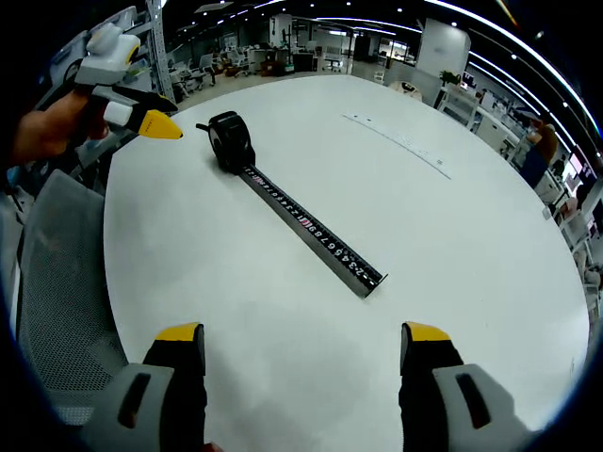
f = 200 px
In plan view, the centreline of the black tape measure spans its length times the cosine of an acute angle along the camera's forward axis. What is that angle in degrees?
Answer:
46 deg
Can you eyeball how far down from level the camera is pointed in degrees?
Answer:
54 deg
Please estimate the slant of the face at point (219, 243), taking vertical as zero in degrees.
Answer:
90 deg
